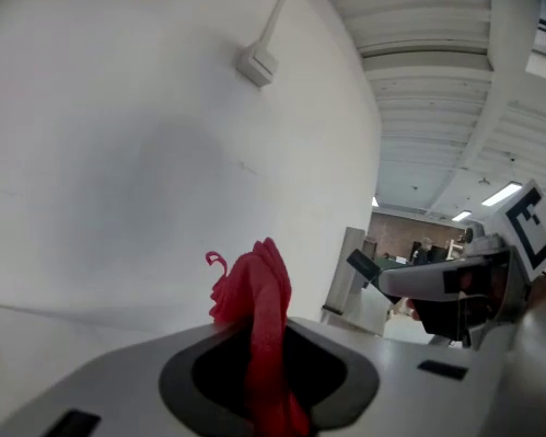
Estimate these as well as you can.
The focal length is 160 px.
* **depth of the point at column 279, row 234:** 523mm
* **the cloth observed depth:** 82mm
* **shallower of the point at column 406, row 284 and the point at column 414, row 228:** the point at column 406, row 284
